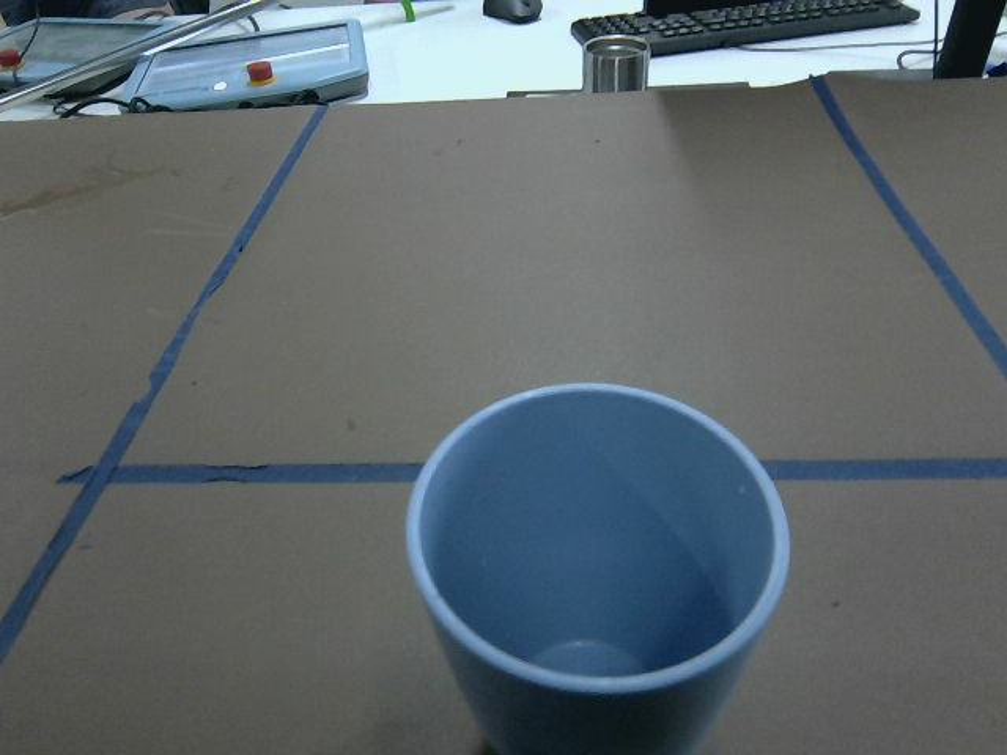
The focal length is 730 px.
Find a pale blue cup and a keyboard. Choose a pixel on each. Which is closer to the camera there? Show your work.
Pale blue cup: pixel (600, 541), depth ≈ 21.1 cm
Keyboard: pixel (729, 27), depth ≈ 93.8 cm
Comparison: 21.1 < 93.8
Closer: pale blue cup
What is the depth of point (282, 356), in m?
0.366
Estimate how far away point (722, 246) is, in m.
0.416
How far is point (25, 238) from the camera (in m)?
0.473
